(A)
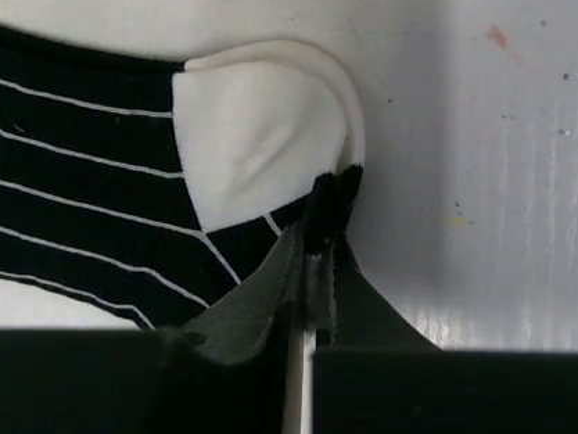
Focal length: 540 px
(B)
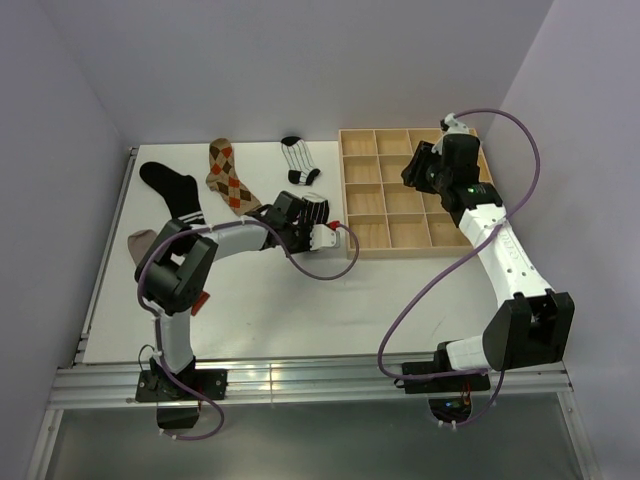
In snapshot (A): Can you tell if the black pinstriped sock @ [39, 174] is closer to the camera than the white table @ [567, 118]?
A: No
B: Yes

A

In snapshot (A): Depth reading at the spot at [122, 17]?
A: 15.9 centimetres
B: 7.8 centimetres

A

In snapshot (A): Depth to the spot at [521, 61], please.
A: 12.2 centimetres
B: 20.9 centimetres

A

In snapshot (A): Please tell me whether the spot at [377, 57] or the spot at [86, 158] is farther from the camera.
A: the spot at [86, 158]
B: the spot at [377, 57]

A

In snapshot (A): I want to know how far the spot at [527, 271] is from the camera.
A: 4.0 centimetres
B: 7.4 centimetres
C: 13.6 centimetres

C

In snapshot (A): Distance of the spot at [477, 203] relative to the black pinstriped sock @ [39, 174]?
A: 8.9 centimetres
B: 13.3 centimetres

B

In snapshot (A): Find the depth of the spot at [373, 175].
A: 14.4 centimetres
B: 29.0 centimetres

A

